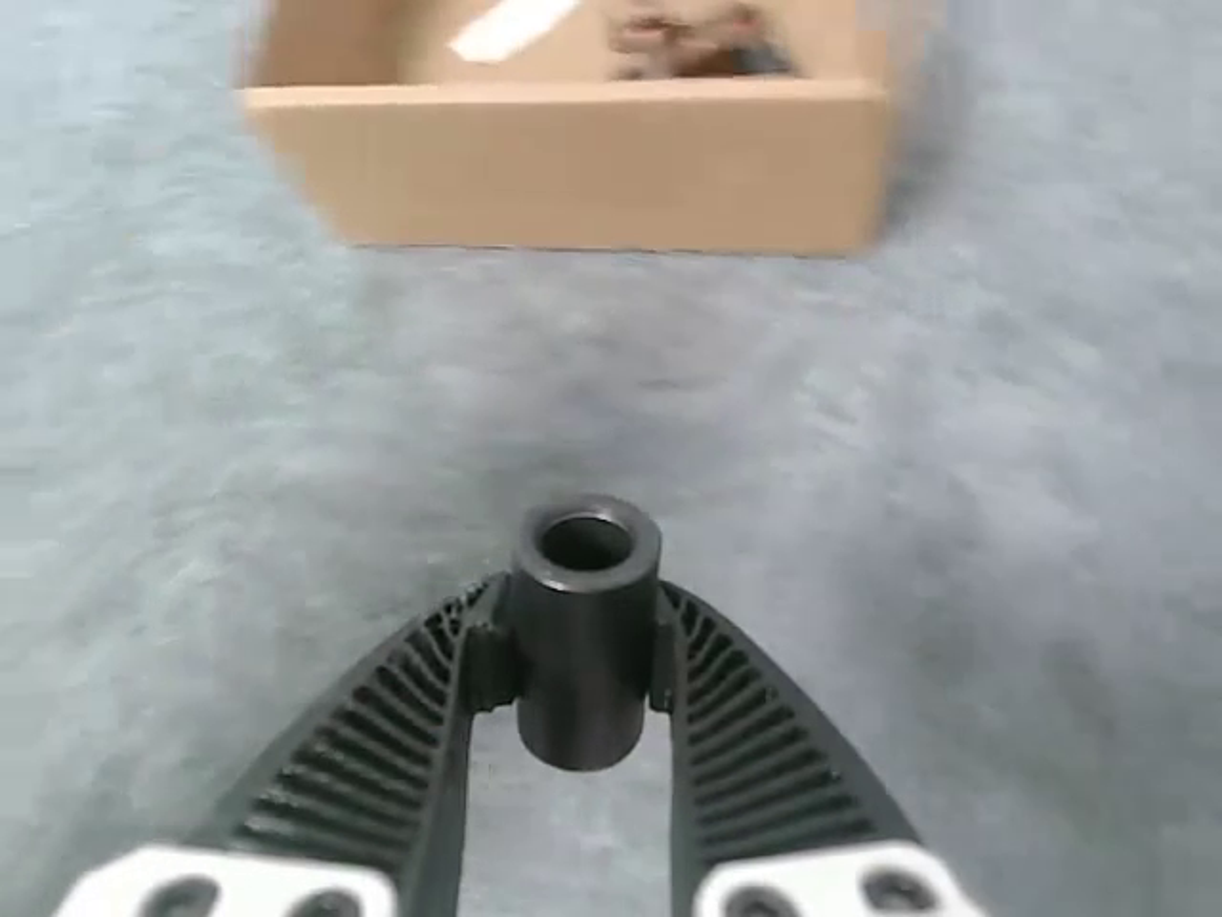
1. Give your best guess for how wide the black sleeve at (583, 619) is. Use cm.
2.3 centimetres
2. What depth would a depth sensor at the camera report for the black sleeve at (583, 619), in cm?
11.2 centimetres
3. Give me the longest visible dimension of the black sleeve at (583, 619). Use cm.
4.1 centimetres
